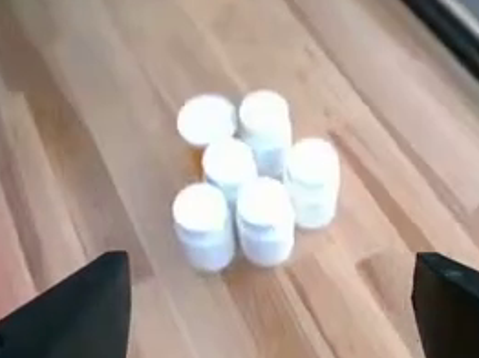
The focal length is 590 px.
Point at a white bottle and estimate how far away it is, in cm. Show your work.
Pixel: (264, 216)
Edges: (236, 221), (293, 221)
Apparent size = 293 − 236 = 57 px
Actual size ≈ 3.8 cm
Depth = focal length × actual size / apparent size = 590 × 3.8 / 57 = 39.3 cm
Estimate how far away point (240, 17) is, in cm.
58.6
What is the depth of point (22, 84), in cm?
56.9
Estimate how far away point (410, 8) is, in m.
0.568
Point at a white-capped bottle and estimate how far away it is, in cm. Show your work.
Pixel: (227, 159)
Edges: (208, 145), (245, 181)
Apparent size = √((245 − 208)² + (181 − 145)²) = 52 px
Actual size ≈ 3.8 cm
Depth = focal length × actual size / apparent size = 590 × 3.8 / 52 = 43.1 cm
